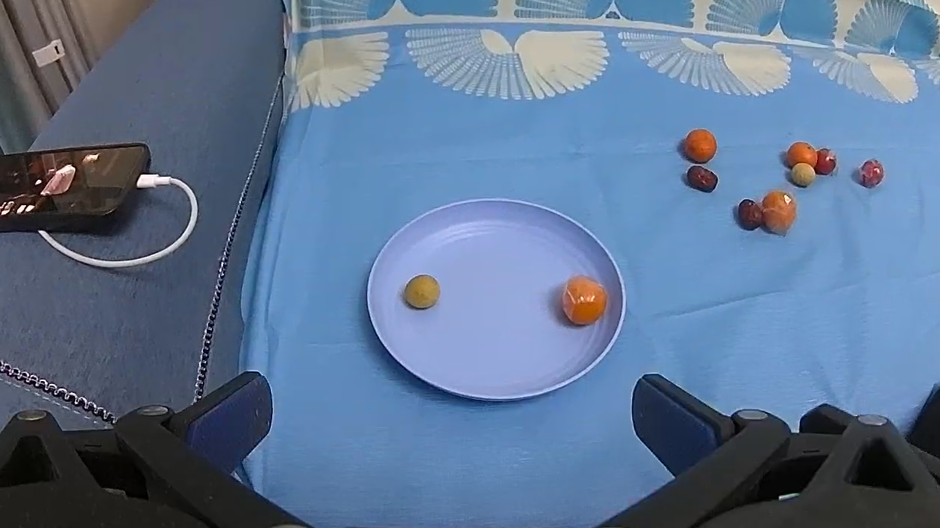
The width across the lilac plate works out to 200 millimeters.
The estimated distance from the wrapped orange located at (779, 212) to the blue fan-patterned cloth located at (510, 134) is 298 millimeters.
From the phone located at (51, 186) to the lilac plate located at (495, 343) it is 341 millimeters.
